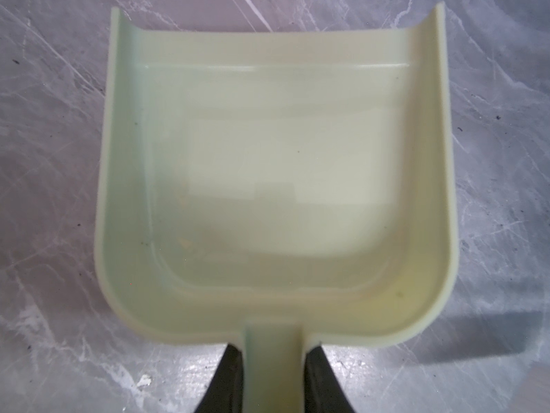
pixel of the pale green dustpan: (273, 160)
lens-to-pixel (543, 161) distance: 19.5 cm
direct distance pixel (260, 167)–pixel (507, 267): 21.0 cm
